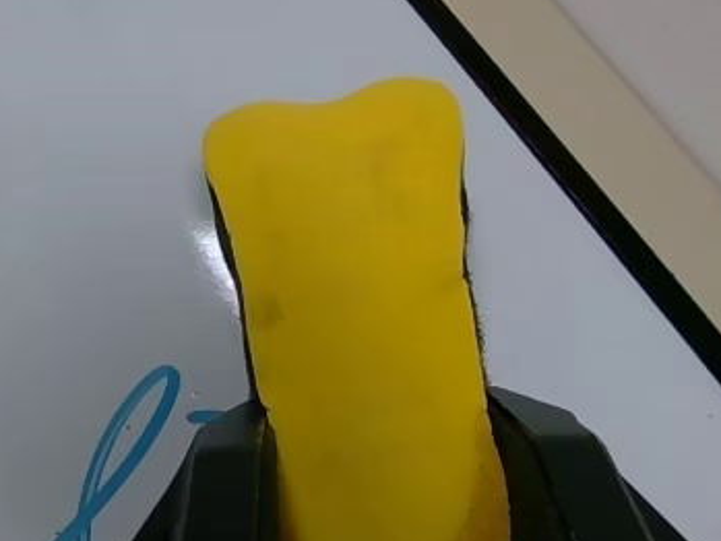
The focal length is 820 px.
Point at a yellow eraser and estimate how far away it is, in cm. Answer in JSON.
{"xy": [362, 323], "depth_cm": 9.5}
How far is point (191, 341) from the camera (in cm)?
12.5
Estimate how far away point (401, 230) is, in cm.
9.9
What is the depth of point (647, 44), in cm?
13.4
